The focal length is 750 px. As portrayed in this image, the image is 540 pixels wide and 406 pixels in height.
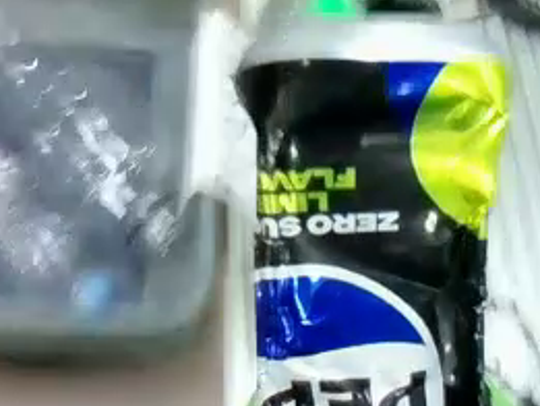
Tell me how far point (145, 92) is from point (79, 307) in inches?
7.58

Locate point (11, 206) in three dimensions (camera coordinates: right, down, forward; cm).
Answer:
(-17.0, 0.2, 47.4)

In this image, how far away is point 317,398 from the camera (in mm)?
117

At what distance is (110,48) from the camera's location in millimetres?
596

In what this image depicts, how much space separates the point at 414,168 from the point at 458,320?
0.025m

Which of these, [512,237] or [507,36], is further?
[507,36]

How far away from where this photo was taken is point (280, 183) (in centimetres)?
11.8

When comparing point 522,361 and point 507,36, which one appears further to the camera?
point 507,36

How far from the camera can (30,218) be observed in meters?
0.477

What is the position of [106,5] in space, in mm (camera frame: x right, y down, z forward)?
(-134, -161, 589)

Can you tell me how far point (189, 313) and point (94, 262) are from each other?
11.1 centimetres

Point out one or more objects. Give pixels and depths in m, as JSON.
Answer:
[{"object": "dented black cola can", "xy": [365, 230], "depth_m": 0.115}]

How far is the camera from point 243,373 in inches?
19.61

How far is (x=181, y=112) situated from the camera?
56.3cm

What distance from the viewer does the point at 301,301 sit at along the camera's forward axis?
0.117 meters

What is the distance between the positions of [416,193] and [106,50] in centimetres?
51.9

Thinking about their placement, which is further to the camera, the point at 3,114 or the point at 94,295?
the point at 3,114

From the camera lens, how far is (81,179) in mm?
536
